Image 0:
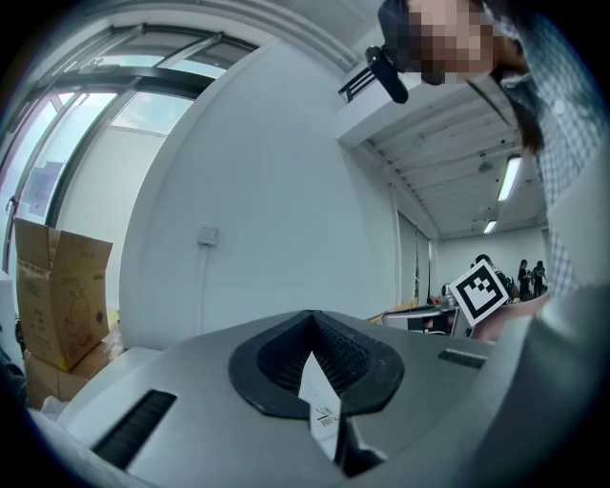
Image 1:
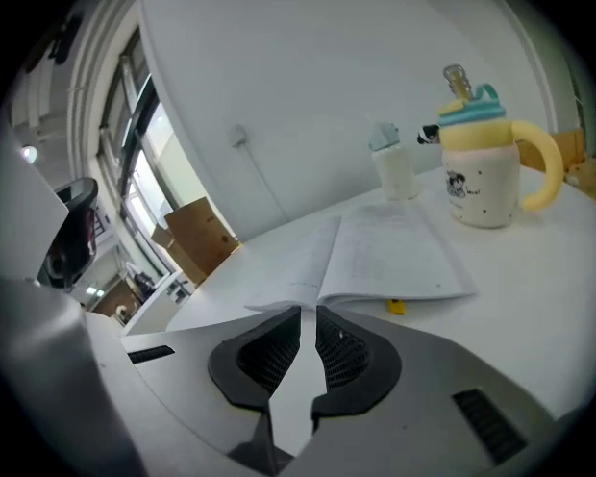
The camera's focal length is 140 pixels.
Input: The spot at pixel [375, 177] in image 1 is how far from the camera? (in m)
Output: 0.54
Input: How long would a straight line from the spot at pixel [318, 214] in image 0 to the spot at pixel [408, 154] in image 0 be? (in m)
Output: 1.74
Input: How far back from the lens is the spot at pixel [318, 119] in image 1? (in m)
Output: 0.49
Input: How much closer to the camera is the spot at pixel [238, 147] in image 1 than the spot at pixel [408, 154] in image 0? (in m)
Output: 0.91
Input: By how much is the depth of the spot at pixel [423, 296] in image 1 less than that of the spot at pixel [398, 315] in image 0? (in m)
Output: 0.09
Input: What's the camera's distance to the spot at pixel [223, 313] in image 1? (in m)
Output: 0.31
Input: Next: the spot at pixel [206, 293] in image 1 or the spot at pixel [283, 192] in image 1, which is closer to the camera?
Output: spot at pixel [206, 293] in image 1
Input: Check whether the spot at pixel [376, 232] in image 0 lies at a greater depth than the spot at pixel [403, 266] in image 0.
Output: No
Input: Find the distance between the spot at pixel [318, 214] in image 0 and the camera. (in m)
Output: 0.96
